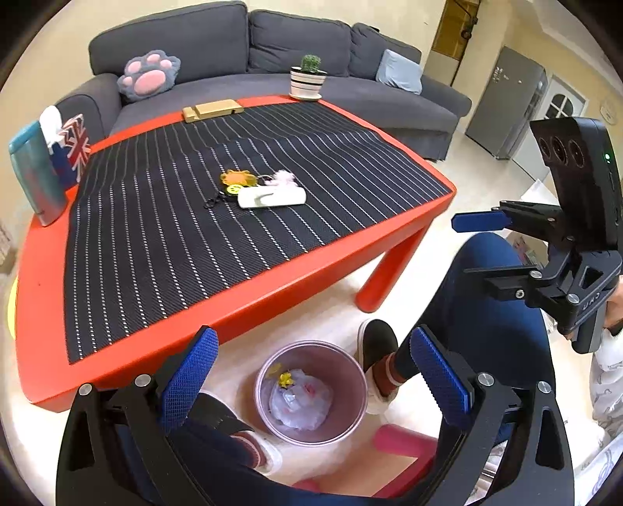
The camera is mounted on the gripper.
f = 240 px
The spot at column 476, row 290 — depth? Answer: 11.4 centimeters.
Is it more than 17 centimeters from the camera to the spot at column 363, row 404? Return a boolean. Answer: True
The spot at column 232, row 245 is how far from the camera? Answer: 21.8 centimeters.
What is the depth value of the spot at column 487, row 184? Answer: 165.5 centimeters.
